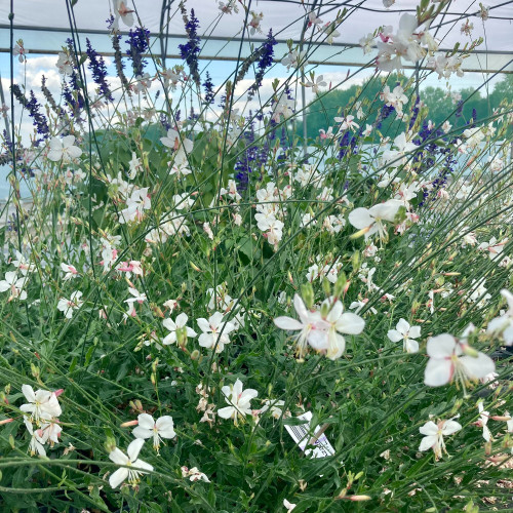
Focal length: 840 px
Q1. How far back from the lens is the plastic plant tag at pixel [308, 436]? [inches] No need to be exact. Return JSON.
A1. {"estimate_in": 37}

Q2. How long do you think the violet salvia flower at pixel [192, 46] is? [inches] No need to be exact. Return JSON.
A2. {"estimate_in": 5}

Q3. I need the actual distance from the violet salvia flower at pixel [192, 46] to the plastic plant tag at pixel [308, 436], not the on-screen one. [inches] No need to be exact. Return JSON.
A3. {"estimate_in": 30}

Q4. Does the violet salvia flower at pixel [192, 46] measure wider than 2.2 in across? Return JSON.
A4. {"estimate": false}

